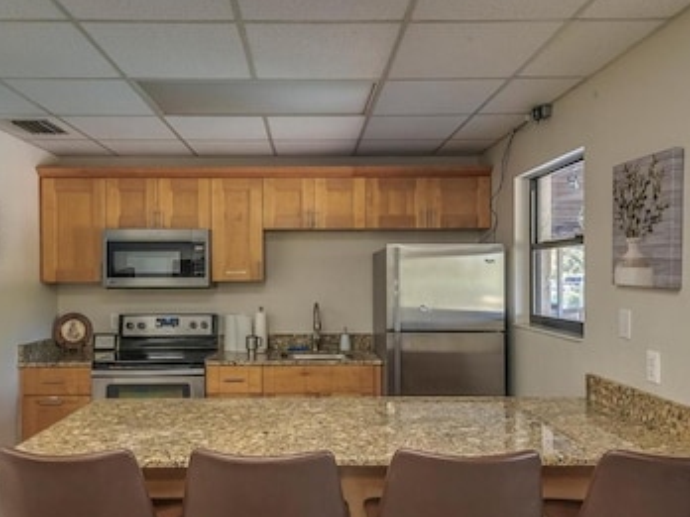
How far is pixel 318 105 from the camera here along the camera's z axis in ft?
10.5

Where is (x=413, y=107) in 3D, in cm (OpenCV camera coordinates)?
(36, -81, 321)

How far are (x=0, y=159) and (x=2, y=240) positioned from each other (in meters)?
0.51

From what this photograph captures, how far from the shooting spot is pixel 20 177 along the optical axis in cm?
385

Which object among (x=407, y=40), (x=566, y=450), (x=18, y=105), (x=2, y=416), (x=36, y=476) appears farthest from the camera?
(x=2, y=416)

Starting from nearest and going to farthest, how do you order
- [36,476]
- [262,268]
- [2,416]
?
[36,476]
[2,416]
[262,268]

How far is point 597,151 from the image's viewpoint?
271 centimetres

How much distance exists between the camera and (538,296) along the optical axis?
3744mm

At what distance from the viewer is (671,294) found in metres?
2.19

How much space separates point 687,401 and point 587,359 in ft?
2.34

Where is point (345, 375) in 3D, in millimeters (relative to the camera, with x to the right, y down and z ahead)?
(-4, 798, 3987)

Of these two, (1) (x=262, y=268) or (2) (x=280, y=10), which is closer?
(2) (x=280, y=10)

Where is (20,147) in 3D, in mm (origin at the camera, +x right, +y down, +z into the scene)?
(-2191, -746, 3841)

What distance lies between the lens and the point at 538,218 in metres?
3.80

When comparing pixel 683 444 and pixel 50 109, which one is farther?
pixel 50 109

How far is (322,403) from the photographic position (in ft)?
8.31

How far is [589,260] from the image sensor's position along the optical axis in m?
2.79

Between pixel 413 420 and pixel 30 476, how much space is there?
1321 millimetres

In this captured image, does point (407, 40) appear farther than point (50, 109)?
No

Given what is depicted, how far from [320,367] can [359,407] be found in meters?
1.53

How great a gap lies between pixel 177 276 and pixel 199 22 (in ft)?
7.95

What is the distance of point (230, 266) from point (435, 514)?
2980mm

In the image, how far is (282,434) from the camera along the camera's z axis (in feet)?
6.60
